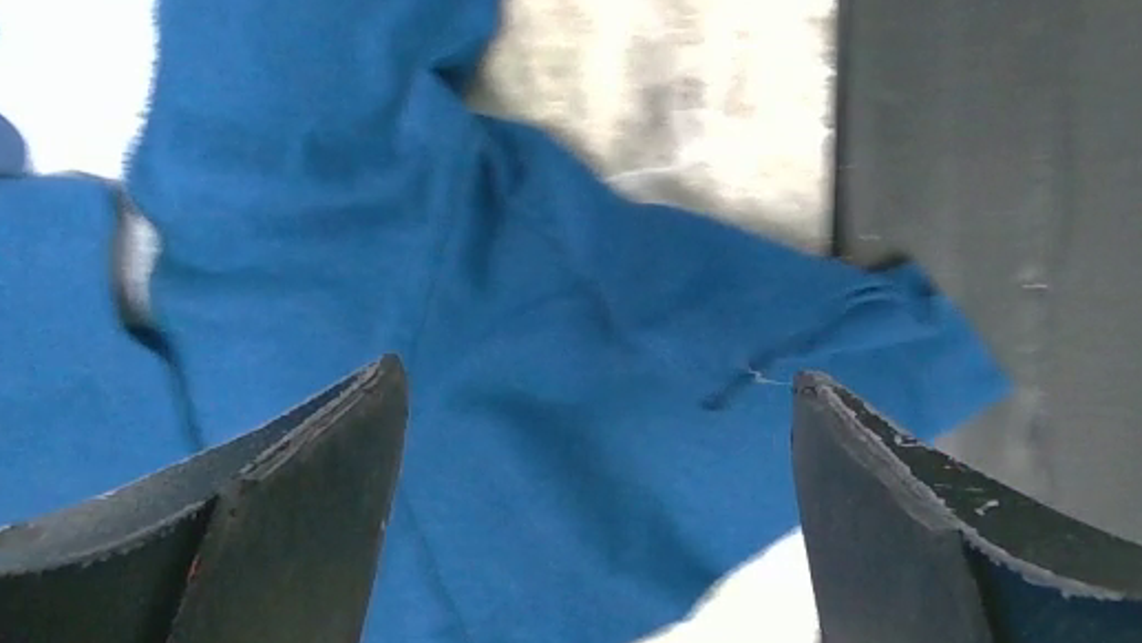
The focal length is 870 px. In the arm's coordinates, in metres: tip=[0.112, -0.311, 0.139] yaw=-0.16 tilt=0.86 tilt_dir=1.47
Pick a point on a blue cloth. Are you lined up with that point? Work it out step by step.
Blue cloth: at (601, 345)
Spot straight below the gripper: (642, 329)
Error right in the picture ≈ -0.012 m
Error up in the picture ≈ -0.006 m
Picture right, in the arm's axes = (cos(yaw), sin(yaw)) = (cos(-0.16), sin(-0.16)) = (0.987, -0.159)
Picture up, in the arm's axes = (-sin(yaw), cos(yaw)) = (0.159, 0.987)
Move = error right · picture right + error up · picture up = -0.012 · (0.987, -0.159) + (-0.006) · (0.159, 0.987) = (-0.013, -0.004) m
Target = tip + move = (0.112, -0.311) + (-0.013, -0.004) = (0.099, -0.315) m
Distance to move = √((-0.013)² + (-0.004)²) = 0.014 m
Lined up (within 0.02 m)? 0.014 < 0.02, so yes
